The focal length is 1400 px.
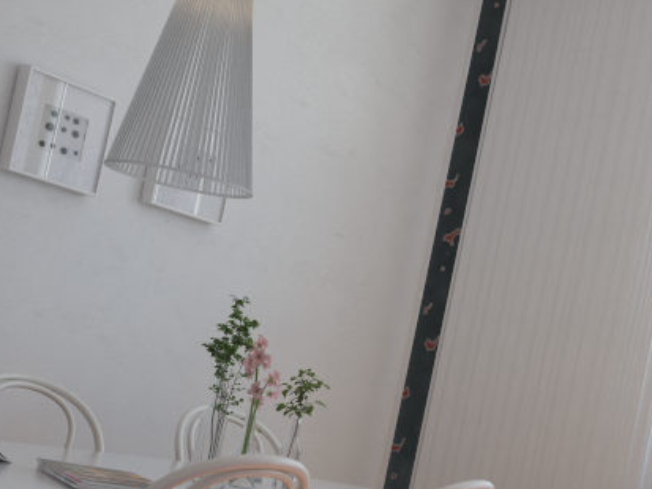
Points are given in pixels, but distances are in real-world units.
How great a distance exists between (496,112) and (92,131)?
1775 mm

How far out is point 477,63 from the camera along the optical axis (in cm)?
525

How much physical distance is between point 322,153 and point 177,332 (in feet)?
2.78

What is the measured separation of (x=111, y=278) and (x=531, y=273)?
61.7 inches

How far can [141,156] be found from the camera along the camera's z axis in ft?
9.38

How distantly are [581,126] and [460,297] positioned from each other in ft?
2.42

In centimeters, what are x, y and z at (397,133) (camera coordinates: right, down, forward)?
(25, -39, 500)

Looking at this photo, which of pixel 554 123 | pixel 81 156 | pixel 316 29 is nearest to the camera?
pixel 81 156

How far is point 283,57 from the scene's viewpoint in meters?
4.48

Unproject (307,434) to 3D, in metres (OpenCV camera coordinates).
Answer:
(-0.06, 0.65, 4.77)

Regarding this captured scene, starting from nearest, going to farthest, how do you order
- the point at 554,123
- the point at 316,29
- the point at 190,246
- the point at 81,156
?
the point at 81,156 → the point at 190,246 → the point at 316,29 → the point at 554,123

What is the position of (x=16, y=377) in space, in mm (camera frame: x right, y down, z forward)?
(-740, 321, 3380)

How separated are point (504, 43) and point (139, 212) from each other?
1693 mm

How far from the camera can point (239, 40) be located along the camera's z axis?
273cm

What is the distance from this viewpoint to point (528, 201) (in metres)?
4.91

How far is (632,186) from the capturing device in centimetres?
467

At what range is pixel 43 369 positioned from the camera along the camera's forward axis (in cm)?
383

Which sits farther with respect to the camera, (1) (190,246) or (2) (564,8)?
(2) (564,8)

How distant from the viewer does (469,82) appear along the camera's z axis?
5.27m

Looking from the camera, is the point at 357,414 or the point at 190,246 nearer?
the point at 190,246

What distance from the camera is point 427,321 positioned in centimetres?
517

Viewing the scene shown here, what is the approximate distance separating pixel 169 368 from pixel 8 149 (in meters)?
0.91

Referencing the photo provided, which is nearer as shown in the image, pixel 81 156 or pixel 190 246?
pixel 81 156
